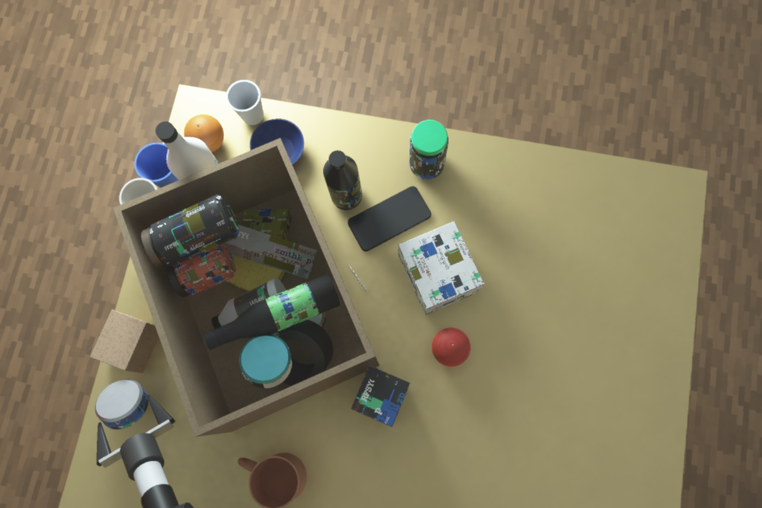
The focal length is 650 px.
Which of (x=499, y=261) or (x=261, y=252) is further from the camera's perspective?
(x=499, y=261)

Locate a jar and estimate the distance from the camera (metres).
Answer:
(202, 271), 1.107 metres

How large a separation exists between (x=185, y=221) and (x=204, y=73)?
1.188 m

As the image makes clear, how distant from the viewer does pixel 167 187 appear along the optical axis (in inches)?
42.65

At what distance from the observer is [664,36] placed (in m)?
2.070

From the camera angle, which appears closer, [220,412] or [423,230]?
[220,412]

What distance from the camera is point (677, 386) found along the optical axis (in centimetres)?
119.8

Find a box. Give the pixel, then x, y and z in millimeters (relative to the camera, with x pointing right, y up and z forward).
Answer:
(125, 342), at (-457, -158, 1163)

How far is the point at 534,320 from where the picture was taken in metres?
1.234

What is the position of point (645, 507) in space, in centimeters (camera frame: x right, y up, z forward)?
(46.9, -44.9, 115.1)

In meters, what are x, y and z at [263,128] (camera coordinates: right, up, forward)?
(-0.237, 0.255, 1.314)

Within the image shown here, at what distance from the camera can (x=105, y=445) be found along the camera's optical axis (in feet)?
3.558

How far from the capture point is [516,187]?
4.252 feet

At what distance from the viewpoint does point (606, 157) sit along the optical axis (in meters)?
1.305

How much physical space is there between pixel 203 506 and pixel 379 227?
60.9 centimetres

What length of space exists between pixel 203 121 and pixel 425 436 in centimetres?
73.8

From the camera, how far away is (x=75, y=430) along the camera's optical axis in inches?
72.35

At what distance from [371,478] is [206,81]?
56.08 inches

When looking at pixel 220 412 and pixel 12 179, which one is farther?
pixel 12 179
